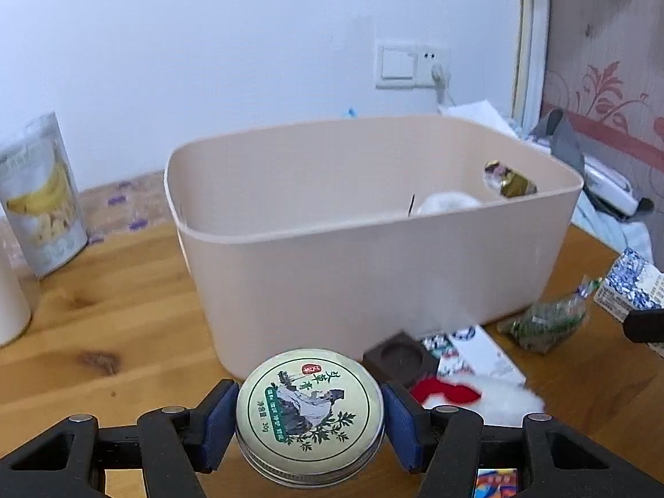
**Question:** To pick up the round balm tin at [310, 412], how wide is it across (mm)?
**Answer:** roughly 46 mm

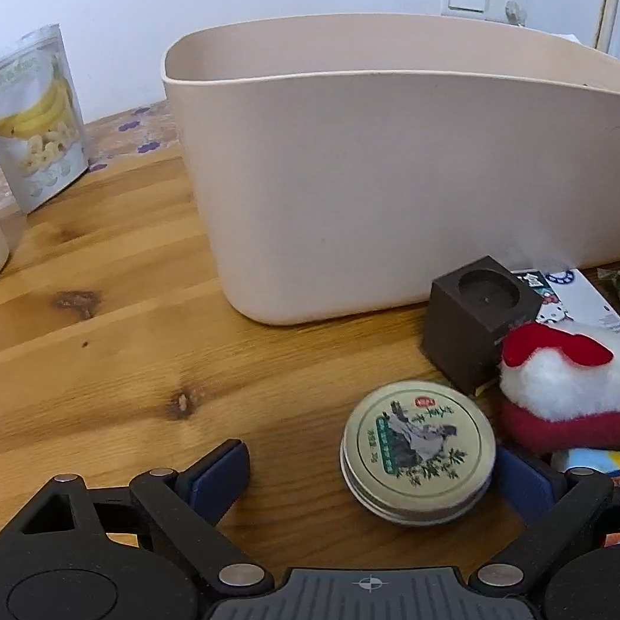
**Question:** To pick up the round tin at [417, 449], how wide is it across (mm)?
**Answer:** roughly 50 mm

